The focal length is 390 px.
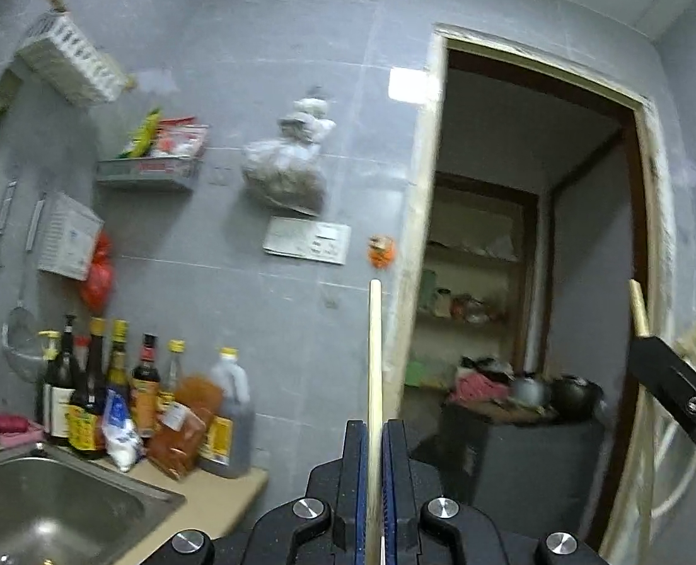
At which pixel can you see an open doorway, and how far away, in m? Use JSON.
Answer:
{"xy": [531, 310], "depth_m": 1.965}

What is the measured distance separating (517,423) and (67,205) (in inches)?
53.95

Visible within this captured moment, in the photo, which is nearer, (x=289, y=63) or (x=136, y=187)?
(x=136, y=187)

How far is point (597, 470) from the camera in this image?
1.065 meters

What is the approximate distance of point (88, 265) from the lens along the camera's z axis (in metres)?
0.727

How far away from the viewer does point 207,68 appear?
3.081ft

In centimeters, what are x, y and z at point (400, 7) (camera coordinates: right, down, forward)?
(14.1, -85.4, 96.0)

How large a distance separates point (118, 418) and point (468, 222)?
207.6 centimetres

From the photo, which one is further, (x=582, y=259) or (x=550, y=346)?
(x=550, y=346)

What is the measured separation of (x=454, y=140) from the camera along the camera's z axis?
7.008 ft

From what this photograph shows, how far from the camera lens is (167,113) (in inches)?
36.09

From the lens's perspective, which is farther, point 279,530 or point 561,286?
point 561,286

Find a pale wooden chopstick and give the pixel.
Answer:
(374, 348)

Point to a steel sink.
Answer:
(33, 513)

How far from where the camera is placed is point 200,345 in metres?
0.802

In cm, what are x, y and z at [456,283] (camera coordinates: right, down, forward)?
(62.2, 0.0, 216.9)

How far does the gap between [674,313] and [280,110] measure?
3.817 ft

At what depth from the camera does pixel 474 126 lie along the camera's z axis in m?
1.955

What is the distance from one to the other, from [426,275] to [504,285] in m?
0.481

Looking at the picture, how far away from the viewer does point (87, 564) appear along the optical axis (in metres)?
0.273
